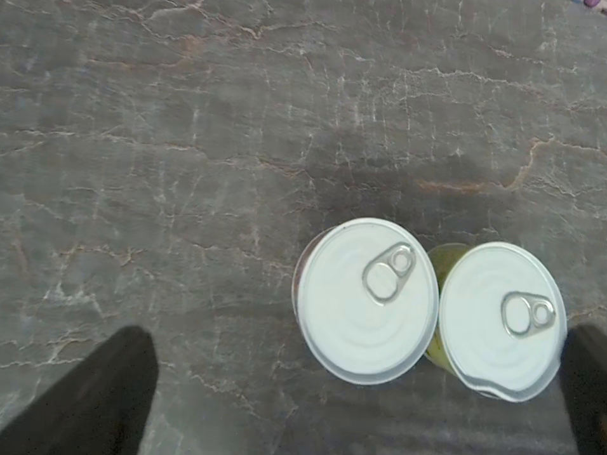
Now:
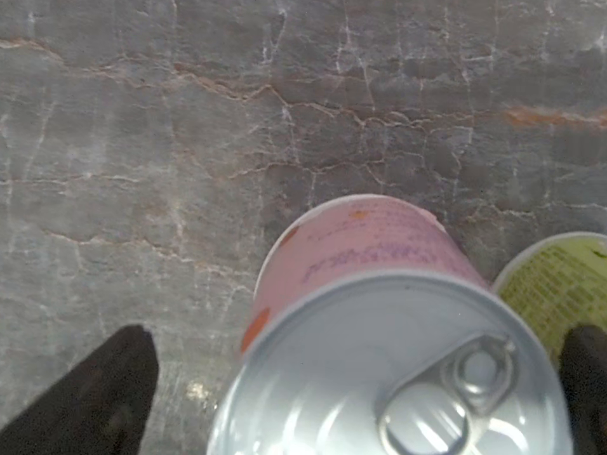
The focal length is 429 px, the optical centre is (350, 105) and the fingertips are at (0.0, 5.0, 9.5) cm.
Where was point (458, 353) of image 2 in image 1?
[392, 252]
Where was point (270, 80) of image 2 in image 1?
[304, 167]
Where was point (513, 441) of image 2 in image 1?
[415, 292]
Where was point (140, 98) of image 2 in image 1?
[242, 174]
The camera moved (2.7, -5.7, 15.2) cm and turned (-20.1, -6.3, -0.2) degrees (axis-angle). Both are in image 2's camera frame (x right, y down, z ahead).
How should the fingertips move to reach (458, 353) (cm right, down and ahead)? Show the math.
In image 1: (392, 252)
Lens distortion: small
With the camera's turn undone = (392, 252) rotated by (20.1, 6.3, 0.2) degrees = (437, 97)
Disparity in y = 97 - 353 = -256 px
Pixels from centre = 97 - 105 = -8 px
Depth = (focal length * move down - pixels from centre * move ahead) / disparity = (429 * (-5.7) - (-8) * 15.2) / (-256) = (-2445.3 - (-121.6)) / (-256) = -2323.7 / (-256) = 9.1 cm
Right of the camera: about 2.3 cm
Down from the camera: about 4.9 cm
From the fingertips = (right, down, depth) - fingertips = (2.3, 4.9, 9.1) - (0.0, 5.0, 9.5) = (2.3, -0.1, -0.4) cm
Between the fingers? maybe
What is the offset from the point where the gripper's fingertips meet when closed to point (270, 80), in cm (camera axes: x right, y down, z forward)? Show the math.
In image 1: (304, 167)
Lens distortion: small
With the camera's turn undone = (304, 167) rotated by (20.1, 6.3, 0.2) degrees = (352, 15)
Disparity in x = 352 - 270 = 82 px
Pixels from centre = 352 - 350 = 2 px
Depth = (focal length * move right - pixels from centre * move ahead) / disparity = (429 * 2.7 - 2 * 15.2) / 82 = (1158.3 - 30.4) / 82 = 1127.9 / 82 = 13.8 cm
Right of the camera = (x - centre x) * depth / focal length = (270 - 350) * 13.8 / 429 = -2.6 cm
Down from the camera = (y - centre y) * depth / focal length = (80 - 105) * 13.8 / 429 = -0.8 cm
From the fingertips = (right, down, depth) - fingertips = (-2.6, -0.8, 13.8) - (0.0, 5.0, 9.5) = (-2.6, -5.8, 4.3) cm
Between the fingers? no
